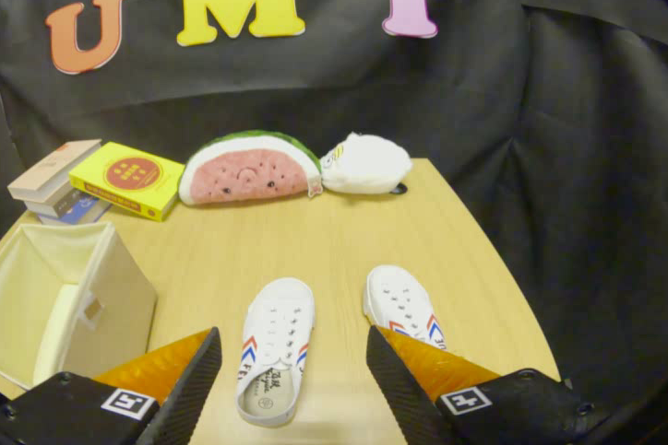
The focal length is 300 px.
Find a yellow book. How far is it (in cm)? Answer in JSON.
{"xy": [128, 179], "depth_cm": 59.1}
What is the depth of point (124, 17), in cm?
60.3
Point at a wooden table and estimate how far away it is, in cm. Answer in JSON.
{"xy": [329, 251], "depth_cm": 49.3}
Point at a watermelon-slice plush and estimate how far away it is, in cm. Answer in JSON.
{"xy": [253, 169], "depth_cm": 58.8}
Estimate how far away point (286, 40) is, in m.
0.713
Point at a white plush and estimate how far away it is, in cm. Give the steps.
Location: (366, 164)
Endpoints: (320, 163), (412, 163)
Span in pixels = 412 − 320 = 92 px
Real span ≈ 20.0 cm
Depth = focal length × real span / span in pixels = 300 × 20.0 / 92 = 65.2 cm
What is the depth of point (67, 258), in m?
0.338
